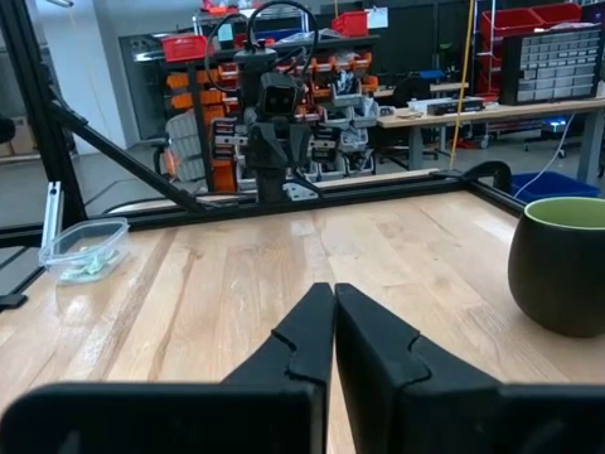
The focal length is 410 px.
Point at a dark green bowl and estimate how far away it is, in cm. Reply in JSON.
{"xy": [579, 265], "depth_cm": 32.1}
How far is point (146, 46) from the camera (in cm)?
455.7
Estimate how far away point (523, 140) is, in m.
3.591
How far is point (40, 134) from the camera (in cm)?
65.4
